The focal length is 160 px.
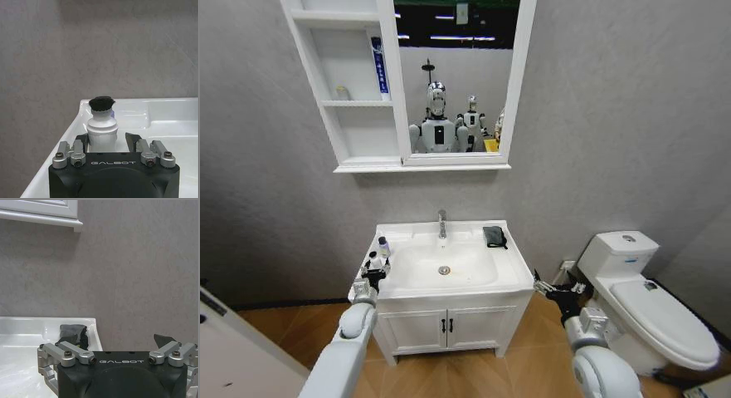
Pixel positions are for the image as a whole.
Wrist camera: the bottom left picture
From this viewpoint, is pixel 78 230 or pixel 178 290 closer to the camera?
pixel 78 230

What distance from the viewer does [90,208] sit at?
646mm

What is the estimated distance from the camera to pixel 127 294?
749 mm

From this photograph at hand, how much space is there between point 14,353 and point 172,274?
747 mm

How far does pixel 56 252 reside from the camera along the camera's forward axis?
66.4 cm

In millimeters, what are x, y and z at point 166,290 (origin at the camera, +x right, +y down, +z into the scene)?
(331, -42, 768)

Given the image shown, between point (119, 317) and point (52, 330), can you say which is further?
point (119, 317)

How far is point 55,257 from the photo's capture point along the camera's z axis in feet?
2.19

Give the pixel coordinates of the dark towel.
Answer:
[75,334]

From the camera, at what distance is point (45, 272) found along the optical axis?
0.68 m

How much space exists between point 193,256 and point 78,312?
611 millimetres

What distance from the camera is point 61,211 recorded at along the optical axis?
53.5 cm

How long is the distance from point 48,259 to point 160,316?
0.59 m

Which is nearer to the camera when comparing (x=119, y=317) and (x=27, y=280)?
(x=27, y=280)

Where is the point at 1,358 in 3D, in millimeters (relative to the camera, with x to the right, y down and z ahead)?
(-348, 212, 586)

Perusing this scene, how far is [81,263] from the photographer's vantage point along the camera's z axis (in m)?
0.69

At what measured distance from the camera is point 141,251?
711 mm

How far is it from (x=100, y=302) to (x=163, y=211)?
491mm
